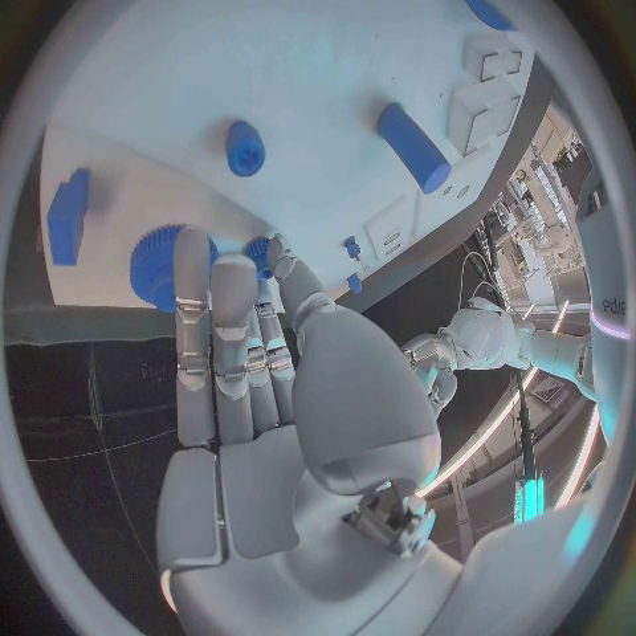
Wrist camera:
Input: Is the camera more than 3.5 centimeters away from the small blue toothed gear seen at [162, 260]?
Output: Yes.
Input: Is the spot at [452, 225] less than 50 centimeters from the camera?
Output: Yes.
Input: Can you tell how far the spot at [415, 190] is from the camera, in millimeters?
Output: 149 millimeters.
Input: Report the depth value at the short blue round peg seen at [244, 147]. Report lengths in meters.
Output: 0.044 meters.
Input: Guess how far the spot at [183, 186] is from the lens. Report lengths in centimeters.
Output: 6.3 centimeters.
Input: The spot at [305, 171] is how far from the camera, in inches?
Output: 3.1 inches.
